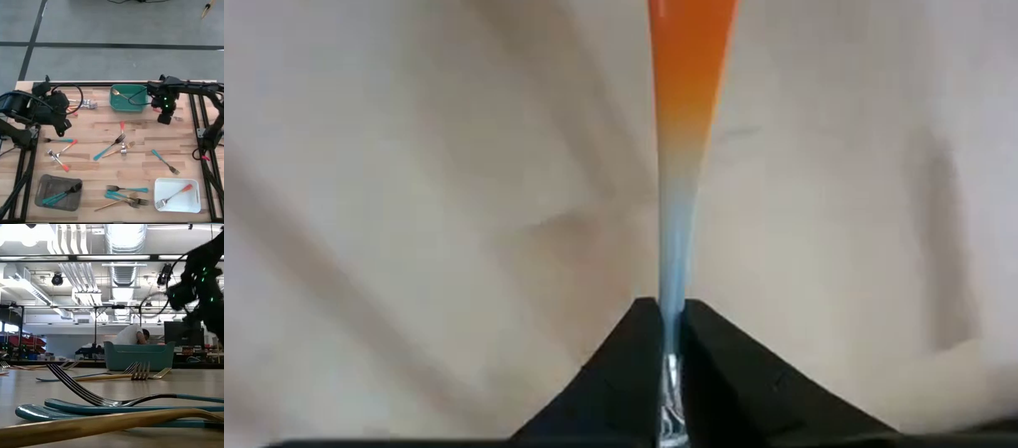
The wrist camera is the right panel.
Q: Estimate the true distance between pixel (263, 363) and pixel (944, 145). Measure in centimeters. Tell me briefly.
A: The distance from pixel (263, 363) to pixel (944, 145) is 23.8 centimeters.
Q: How much distance separates the camera from pixel (302, 71)? Measure in centimeters. Tell me briefly.
A: Pixel (302, 71) lies at roughly 14.2 centimeters from the camera.
Q: Is distance camera to pixel (930, 2) smaller than 7.2 centimeters? Answer yes or no.
A: No
Q: How far is pixel (263, 363) from me, looking through this camera? Measure in centimeters. Tell me briefly.
A: Pixel (263, 363) has a depth from the camera of 20.0 centimeters.
Q: depth of pixel (944, 145)
Measure in centimeters. Tell me briefly.
A: The picture puts pixel (944, 145) at a depth of 14.8 centimeters.
Q: I'd like the distance from the camera to pixel (827, 424). Measure in centimeters. Tell me briefly.
A: Along the camera's viewing axis, pixel (827, 424) is 6.1 centimeters out.
Q: Relative to the camera, is pixel (381, 334) nearer than pixel (598, 105)? Answer yes or no.
A: No
